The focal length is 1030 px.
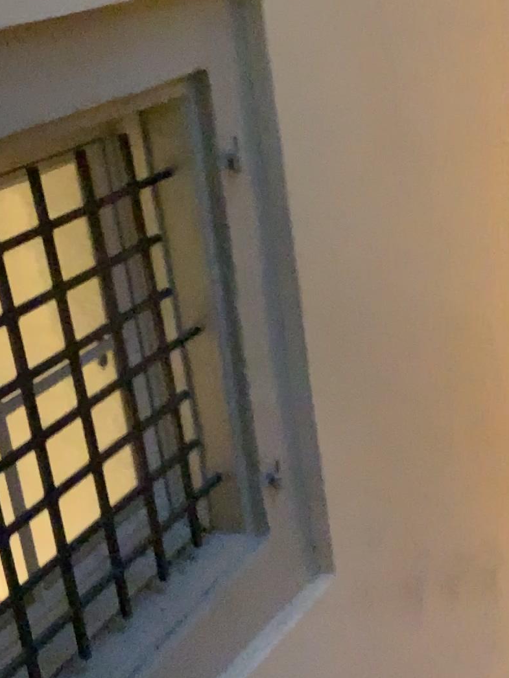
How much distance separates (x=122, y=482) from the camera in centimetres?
217

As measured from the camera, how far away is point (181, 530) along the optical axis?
218cm

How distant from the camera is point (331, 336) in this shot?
7.71 ft

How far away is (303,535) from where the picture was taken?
2.38 metres

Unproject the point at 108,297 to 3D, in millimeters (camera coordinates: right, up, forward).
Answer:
(-277, 79, 1967)

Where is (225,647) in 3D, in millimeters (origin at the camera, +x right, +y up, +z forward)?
(-58, -611, 2136)

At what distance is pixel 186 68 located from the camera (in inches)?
71.9

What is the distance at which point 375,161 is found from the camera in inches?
96.0

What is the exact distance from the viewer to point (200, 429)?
84.4 inches

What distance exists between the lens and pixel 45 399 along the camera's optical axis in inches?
82.3

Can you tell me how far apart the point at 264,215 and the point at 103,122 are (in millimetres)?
409

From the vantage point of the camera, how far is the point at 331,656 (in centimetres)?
248

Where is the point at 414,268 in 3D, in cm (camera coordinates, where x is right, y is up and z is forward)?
(42, 19, 271)
